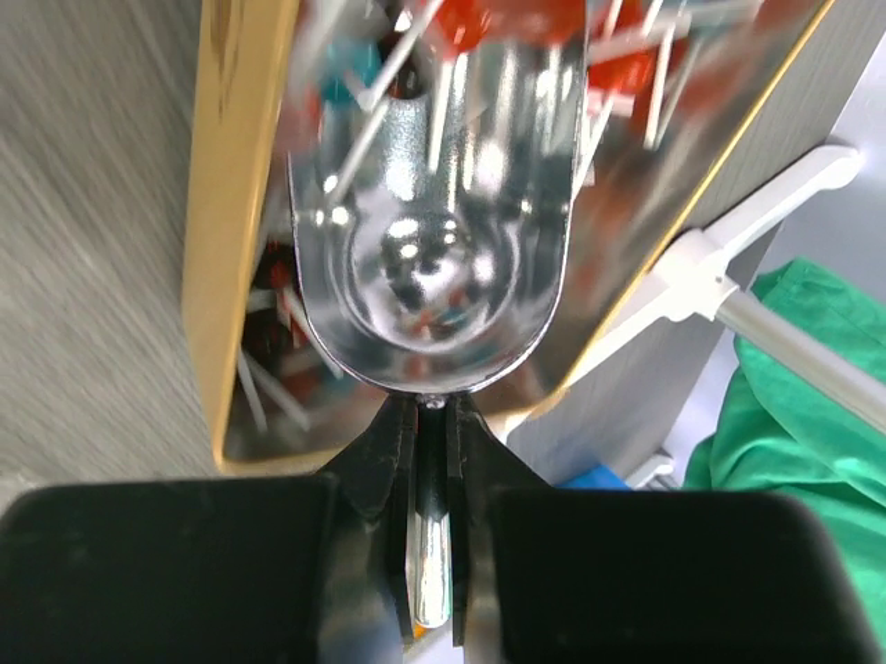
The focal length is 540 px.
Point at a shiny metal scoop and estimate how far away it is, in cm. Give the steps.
Pixel: (432, 199)
Edges: (435, 66), (446, 393)
Span in the image = sqrt((446 - 435)^2 + (393 - 66)^2) = 327 px
True span: about 7.6 cm
Distance = focal length * true span / span in the image = 540 * 7.6 / 327 = 12.6 cm
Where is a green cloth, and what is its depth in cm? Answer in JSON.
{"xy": [782, 439], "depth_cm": 37.5}
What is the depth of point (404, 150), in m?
0.129
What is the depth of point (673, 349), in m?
0.515
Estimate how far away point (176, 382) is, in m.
0.172
